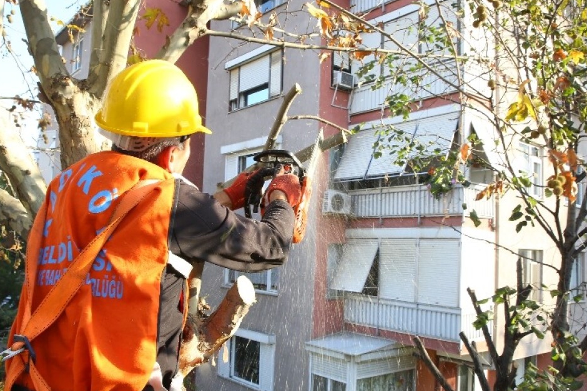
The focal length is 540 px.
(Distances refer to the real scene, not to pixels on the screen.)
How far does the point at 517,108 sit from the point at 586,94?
2.01 m

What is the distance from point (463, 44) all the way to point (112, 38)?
8885 mm

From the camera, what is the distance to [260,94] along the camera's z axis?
14.1 metres

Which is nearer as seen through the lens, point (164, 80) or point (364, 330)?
point (164, 80)

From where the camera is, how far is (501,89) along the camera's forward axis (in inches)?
350

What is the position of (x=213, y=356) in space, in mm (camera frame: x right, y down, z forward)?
(-394, 792, 2590)

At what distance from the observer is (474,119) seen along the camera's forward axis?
10579mm

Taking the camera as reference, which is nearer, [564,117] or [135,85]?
[135,85]

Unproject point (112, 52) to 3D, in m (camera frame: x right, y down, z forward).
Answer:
(-0.86, -0.68, 2.55)

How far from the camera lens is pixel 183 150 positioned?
1.87m

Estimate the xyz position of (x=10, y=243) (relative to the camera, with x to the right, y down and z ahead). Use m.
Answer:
(-4.06, 0.68, 7.51)

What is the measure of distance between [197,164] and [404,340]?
26.7 feet

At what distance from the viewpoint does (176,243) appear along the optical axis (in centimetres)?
155

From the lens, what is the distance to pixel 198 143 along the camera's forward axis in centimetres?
1611

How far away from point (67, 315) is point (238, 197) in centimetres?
105

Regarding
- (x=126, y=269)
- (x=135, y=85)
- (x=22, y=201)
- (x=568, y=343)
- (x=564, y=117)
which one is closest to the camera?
(x=126, y=269)

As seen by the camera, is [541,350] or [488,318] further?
[541,350]

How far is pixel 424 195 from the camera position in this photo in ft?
36.8

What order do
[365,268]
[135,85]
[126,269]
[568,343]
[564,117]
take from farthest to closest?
[365,268] → [564,117] → [568,343] → [135,85] → [126,269]

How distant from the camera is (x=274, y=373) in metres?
12.7

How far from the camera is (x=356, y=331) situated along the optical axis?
12.4m

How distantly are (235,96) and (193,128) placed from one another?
1327cm

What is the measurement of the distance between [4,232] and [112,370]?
11.6 ft
